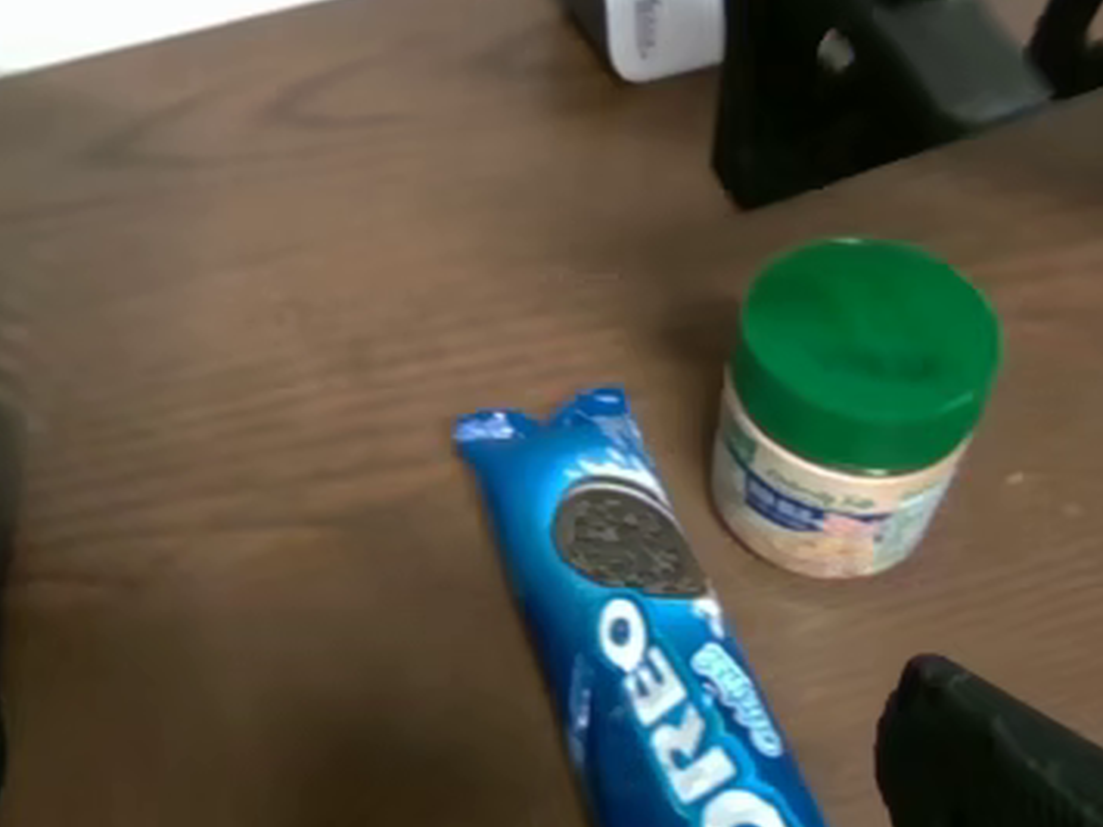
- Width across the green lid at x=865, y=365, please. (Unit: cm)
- about 6.1 cm
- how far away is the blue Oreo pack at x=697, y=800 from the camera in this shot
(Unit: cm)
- about 24.4 cm
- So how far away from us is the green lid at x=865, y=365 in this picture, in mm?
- about 255 mm
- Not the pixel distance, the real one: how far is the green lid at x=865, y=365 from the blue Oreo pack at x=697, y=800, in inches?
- about 4.5 in
